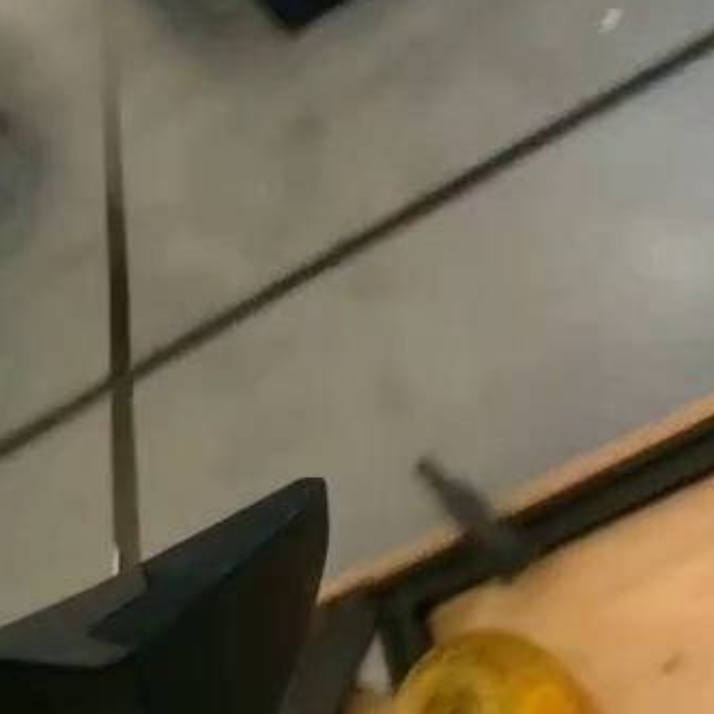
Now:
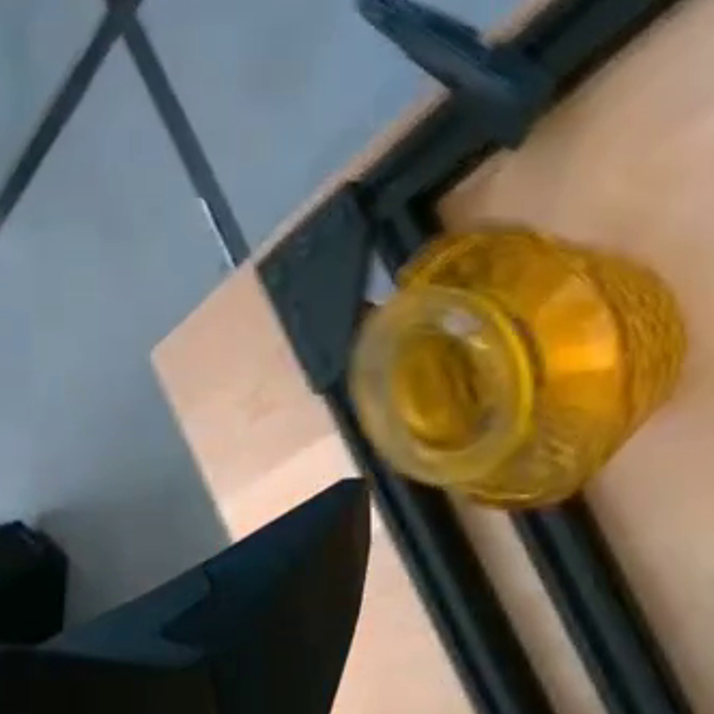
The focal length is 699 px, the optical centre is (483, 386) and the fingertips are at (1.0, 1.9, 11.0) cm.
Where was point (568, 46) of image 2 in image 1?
[557, 524]
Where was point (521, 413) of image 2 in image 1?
out of view
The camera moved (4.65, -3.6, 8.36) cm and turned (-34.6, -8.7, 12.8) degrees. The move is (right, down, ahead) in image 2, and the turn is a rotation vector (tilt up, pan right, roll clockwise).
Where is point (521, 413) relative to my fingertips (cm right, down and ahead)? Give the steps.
Match in image 1: out of view, so can't triangulate
Depth by eye: about 14.9 cm
Right of the camera = (x - centre x) * depth / focal length = (521 - 483) * 14.9 / 699 = 0.8 cm
Down from the camera = (y - centre y) * depth / focal length = (413 - 386) * 14.9 / 699 = 0.6 cm
From the fingertips = (right, down, depth) - fingertips = (0.8, 0.6, 14.9) - (1.0, 1.9, 11.0) = (-0.2, -1.3, 3.9) cm
Between the fingers? no
